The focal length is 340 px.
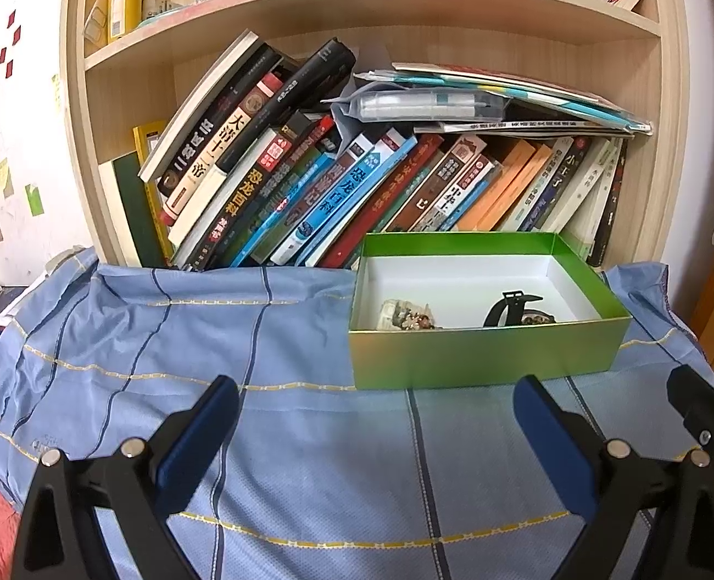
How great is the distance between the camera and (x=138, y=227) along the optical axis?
1.404 feet

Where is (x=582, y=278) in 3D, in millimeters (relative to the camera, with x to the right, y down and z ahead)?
(274, -13, 346)

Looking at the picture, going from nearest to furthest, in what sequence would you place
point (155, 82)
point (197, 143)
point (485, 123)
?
point (485, 123), point (197, 143), point (155, 82)

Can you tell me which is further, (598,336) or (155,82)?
(155,82)

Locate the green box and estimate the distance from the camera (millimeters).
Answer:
[484, 355], 277 millimeters

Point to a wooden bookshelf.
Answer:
(671, 151)

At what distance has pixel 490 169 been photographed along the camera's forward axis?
38.5 cm

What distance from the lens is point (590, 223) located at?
1.337ft

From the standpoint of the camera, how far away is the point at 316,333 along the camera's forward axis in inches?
15.26

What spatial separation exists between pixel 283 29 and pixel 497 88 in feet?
1.14

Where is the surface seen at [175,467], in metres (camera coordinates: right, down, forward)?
(-0.045, 0.044, 0.066)

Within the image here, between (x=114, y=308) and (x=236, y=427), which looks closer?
(x=236, y=427)

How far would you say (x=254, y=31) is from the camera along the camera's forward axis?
375 millimetres

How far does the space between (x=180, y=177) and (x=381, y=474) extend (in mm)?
438

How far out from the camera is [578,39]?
0.35 m

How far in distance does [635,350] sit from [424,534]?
0.32 m

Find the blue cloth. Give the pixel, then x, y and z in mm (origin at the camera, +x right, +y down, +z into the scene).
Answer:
(155, 349), at (-261, 78, 376)

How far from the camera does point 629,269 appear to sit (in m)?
0.37

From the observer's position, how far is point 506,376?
0.29 meters

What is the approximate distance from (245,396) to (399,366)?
0.15 meters
